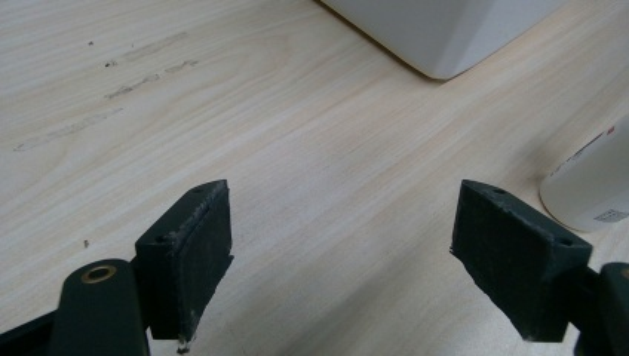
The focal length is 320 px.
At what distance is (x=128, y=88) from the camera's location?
0.171 metres

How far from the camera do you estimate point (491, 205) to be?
0.081 meters

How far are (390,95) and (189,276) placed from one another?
0.146m

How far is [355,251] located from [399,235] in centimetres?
2.1

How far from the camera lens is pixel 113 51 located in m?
0.185

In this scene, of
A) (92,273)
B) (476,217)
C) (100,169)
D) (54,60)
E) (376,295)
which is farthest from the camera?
(54,60)

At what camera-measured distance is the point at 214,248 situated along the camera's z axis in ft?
0.280

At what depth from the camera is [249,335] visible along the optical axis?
0.378 ft

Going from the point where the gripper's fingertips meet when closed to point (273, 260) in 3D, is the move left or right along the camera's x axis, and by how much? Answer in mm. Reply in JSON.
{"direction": "left", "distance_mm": 26}

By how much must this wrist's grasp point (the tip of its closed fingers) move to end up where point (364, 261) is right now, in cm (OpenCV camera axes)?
(1.1, 2.7, 1.8)

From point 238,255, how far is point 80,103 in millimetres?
119

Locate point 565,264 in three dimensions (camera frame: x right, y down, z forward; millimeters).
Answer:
(51, 17, 64)

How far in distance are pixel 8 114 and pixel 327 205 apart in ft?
0.536

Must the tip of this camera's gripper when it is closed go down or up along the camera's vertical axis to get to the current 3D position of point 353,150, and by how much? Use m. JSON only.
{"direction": "up", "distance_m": 0.021}

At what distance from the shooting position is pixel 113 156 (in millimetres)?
149

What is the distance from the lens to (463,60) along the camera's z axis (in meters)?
0.169

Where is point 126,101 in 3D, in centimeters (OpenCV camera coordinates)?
(-9.8, -4.0, 16.7)

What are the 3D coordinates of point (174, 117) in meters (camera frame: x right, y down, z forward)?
(-0.071, -0.031, 0.163)

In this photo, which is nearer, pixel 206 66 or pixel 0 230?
pixel 0 230

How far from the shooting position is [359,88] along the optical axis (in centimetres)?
18.1

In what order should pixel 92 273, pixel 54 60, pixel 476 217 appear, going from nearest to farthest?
pixel 92 273
pixel 476 217
pixel 54 60

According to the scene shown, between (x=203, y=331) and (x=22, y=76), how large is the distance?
16.9 cm

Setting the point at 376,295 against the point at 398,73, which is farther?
the point at 398,73

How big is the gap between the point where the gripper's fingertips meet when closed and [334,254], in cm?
3.0

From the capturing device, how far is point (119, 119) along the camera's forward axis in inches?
6.32

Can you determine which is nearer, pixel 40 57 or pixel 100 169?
pixel 100 169
